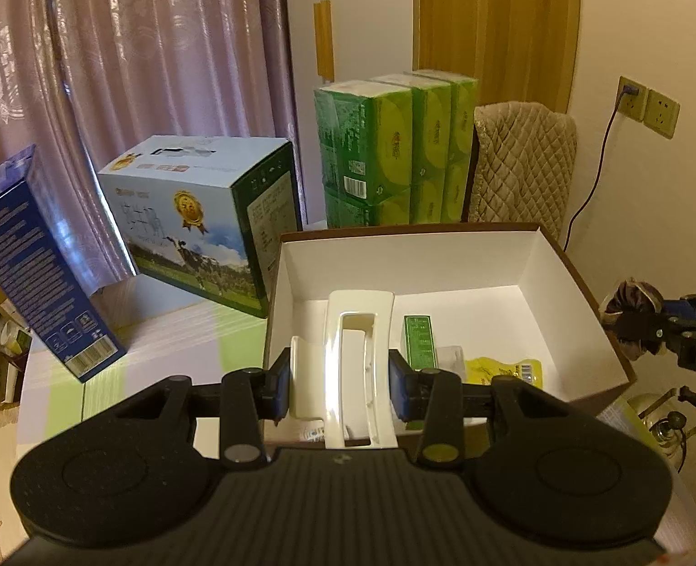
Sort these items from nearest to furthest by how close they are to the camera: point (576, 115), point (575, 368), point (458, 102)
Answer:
point (575, 368) → point (458, 102) → point (576, 115)

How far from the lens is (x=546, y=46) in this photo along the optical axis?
1.708ft

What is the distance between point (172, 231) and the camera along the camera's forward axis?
0.391m

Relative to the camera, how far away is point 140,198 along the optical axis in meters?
0.371

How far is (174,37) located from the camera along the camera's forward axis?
0.841 m

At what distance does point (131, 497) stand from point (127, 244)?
0.549m

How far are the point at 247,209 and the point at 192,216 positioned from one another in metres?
0.073

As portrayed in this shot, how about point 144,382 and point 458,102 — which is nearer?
point 144,382

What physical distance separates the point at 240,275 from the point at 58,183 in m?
1.195

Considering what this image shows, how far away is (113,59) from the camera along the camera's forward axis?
0.770 m

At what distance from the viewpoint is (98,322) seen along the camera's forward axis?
34.2 cm

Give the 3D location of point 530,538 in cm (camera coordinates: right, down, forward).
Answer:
(2.9, 4.0, 3.6)

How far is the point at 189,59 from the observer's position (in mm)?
918

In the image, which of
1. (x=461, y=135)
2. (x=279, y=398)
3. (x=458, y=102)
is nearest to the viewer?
(x=279, y=398)

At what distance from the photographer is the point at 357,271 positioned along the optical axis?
16.90 inches

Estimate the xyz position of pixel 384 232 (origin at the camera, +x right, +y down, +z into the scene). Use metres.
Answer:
(0.043, -0.059, 0.392)

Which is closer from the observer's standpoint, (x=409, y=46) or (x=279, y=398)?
(x=279, y=398)

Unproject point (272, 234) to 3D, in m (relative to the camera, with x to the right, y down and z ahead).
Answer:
(-0.092, -0.058, 0.403)

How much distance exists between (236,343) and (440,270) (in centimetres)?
28.3

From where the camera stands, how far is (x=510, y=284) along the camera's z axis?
0.469 m

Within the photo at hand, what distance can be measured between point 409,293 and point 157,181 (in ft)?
1.165

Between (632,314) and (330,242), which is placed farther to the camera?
(330,242)

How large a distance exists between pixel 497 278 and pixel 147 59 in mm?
1274
